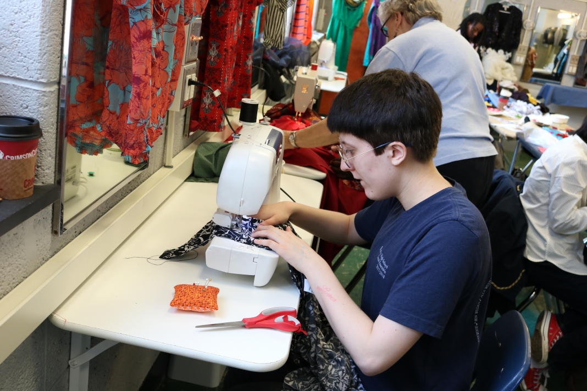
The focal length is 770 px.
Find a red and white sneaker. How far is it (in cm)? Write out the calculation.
Location: (544, 336)
Edge pixels: (538, 363), (550, 312)
Span in pixels = sqrt((550 - 538)^2 + (363 - 312)^2) = 52 px
Physical span: about 16.7 cm
Distance = focal length * physical span / span in pixels = 770 * 16.7 / 52 = 247.3 cm
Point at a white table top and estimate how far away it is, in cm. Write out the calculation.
Location: (150, 289)
Edge pixels: (49, 317), (288, 277)
Span in pixels = sqrt((288 - 49)^2 + (317 - 277)^2) = 242 px
Physical span: about 49.7 cm
Distance = focal length * physical span / span in pixels = 770 * 49.7 / 242 = 158.1 cm
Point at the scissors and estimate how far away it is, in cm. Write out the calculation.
Location: (268, 320)
Edge pixels: (195, 327), (299, 320)
Span in pixels = sqrt((299 - 195)^2 + (327 - 320)^2) = 104 px
Physical span: about 20.6 cm
Distance = focal length * physical span / span in pixels = 770 * 20.6 / 104 = 152.5 cm
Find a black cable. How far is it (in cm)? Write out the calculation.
Location: (218, 100)
Edge pixels: (191, 79), (236, 133)
Span in pixels = sqrt((236 - 191)^2 + (133 - 79)^2) = 70 px
Physical span: about 18.2 cm
Distance = focal length * physical span / span in pixels = 770 * 18.2 / 70 = 200.2 cm
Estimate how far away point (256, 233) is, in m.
1.641
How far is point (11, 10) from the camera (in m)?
1.349
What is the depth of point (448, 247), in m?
1.416
